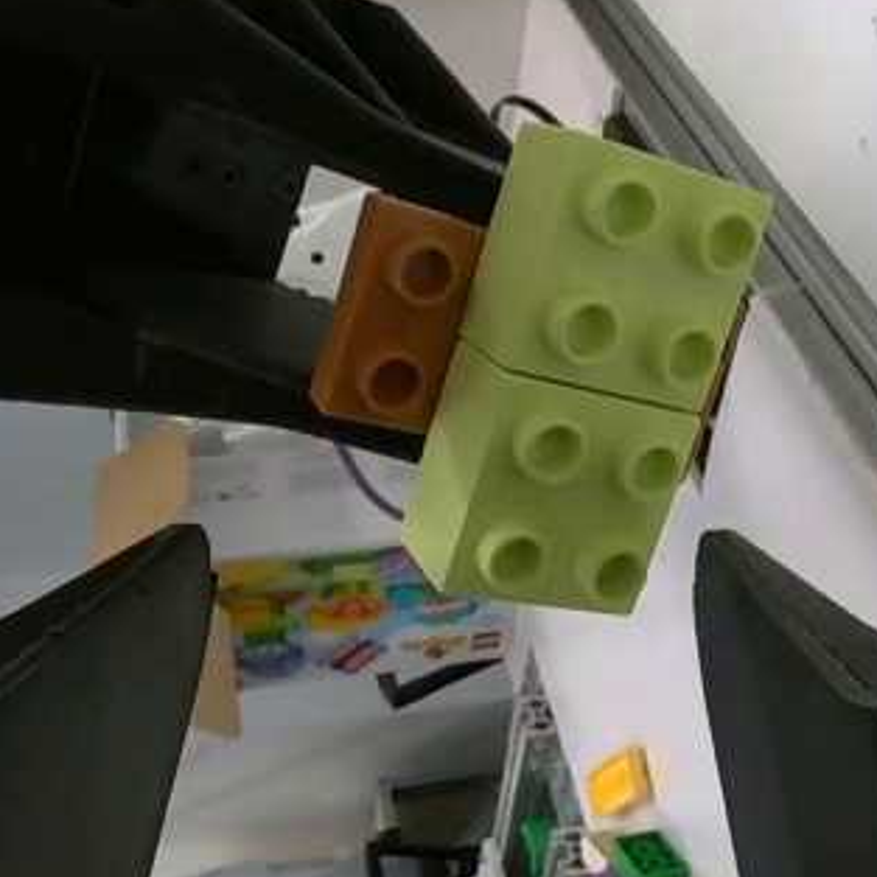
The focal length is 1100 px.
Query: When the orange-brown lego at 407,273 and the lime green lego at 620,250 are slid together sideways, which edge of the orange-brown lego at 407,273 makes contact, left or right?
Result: right
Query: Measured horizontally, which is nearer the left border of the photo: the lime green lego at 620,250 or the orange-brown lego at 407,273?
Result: the orange-brown lego
